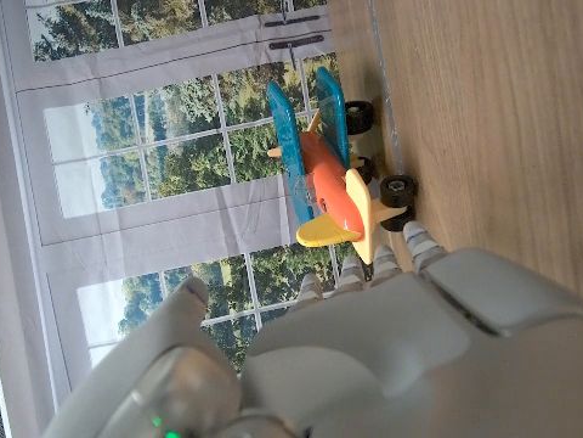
Does the point at <241, 110> or the point at <571, 235> sit farther from the camera? Reply in plain English. The point at <241, 110> is deeper.
Please verify whether the lens is less than 30 cm from the point at <547, 251>. (Y/N) Y.
How far from the camera would you say the point at <288, 251> is? Reply in plain English. Estimated at 63.0 cm.
hey which is further back, the point at <165, 225> or the point at <409, 194>
Reply in plain English. The point at <165, 225>, I'd say.
camera to the point at <465, 54> distance pls
Reply in plain English. I'd estimate 19.8 cm.
Tell me how far it is between the point at <288, 251> and the point at <571, 235>. Reply in plain English. That's roughly 51.7 cm.
